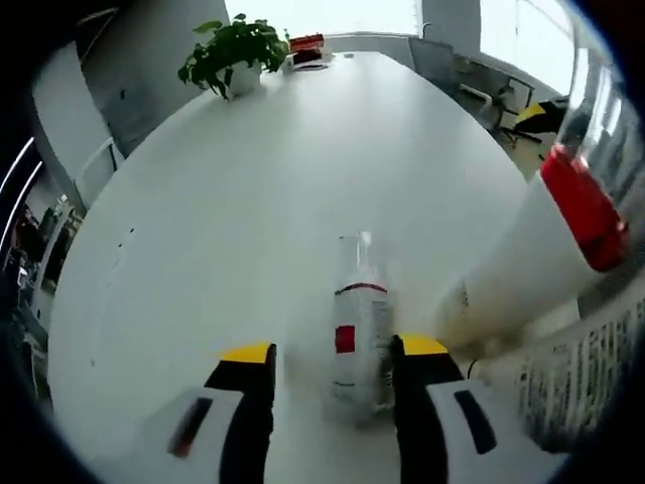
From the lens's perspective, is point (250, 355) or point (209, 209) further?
point (209, 209)

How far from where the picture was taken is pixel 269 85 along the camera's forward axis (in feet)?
1.93

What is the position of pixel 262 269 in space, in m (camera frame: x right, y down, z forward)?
(-0.054, 0.024, 0.172)

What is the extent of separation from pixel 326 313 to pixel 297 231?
3.10 inches

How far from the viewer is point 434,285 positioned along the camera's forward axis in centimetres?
14.4

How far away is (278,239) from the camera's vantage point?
187 millimetres

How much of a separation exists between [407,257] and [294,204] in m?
0.12

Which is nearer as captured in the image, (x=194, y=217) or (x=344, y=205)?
(x=344, y=205)

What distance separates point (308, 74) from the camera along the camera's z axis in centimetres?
61.2

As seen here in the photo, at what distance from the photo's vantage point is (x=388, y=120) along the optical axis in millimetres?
297

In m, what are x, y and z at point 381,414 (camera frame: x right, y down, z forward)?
(0.033, 0.103, 0.092)

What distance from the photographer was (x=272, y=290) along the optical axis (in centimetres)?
16.0

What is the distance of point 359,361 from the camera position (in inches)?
3.80

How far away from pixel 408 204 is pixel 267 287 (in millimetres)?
147

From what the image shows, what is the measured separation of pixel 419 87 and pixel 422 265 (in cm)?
53.3

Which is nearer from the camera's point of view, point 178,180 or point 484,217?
point 484,217

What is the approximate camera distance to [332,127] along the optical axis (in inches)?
11.70

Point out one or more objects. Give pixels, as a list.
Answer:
- potted plant (236,54)
- small clear bottle (361,321)
